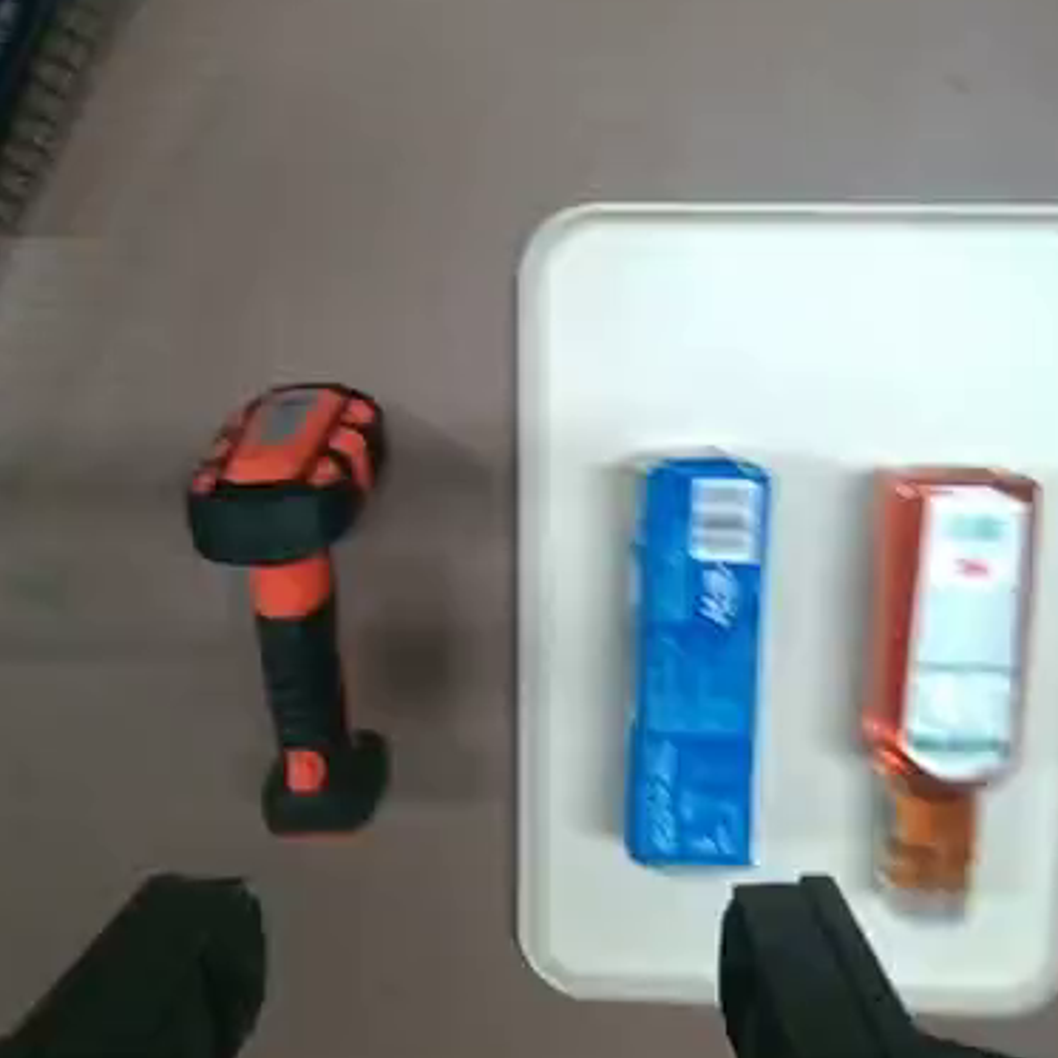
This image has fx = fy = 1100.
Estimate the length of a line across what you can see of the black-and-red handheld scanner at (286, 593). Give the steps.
Actual size ≈ 19.6 cm
Endpoints: (285, 387), (289, 832)
Size in pixels = √((289 - 285)² + (832 - 387)²) = 445 px
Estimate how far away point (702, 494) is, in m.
0.45
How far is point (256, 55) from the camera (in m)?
0.49
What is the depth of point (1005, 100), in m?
0.47
